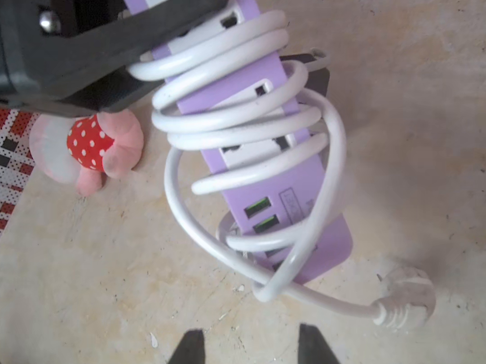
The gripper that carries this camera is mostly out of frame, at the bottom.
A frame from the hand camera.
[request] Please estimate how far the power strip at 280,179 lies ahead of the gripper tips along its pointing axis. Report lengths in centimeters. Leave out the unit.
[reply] 6.0
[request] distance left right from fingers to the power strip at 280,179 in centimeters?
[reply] right 1.4
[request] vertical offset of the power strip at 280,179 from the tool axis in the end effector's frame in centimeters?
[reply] up 2.8
